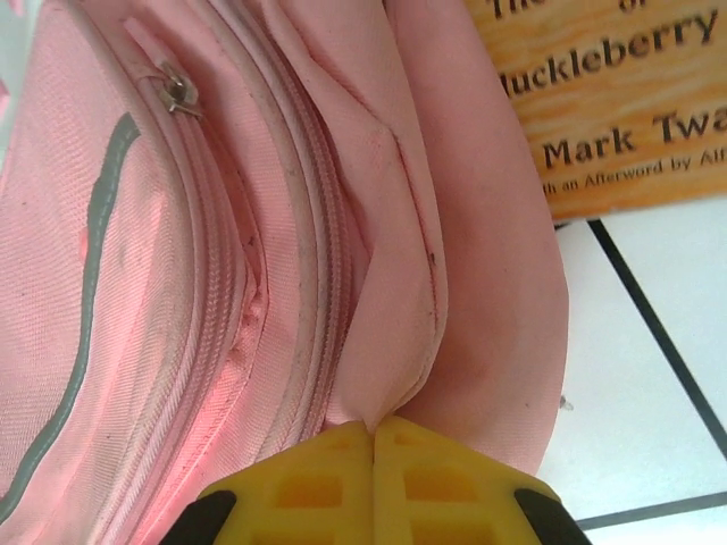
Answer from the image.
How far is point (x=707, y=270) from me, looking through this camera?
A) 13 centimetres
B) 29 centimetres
A)
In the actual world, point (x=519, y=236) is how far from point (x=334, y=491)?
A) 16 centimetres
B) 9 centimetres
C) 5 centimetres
B)
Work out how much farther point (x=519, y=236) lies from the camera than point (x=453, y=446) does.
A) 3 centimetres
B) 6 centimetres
B)
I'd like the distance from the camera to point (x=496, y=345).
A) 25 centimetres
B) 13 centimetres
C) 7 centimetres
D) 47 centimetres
B)
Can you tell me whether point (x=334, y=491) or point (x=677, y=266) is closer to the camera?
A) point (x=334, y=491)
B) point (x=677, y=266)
A)
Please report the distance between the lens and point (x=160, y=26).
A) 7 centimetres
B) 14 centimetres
B)
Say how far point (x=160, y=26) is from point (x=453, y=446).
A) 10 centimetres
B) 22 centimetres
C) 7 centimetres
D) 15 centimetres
D)
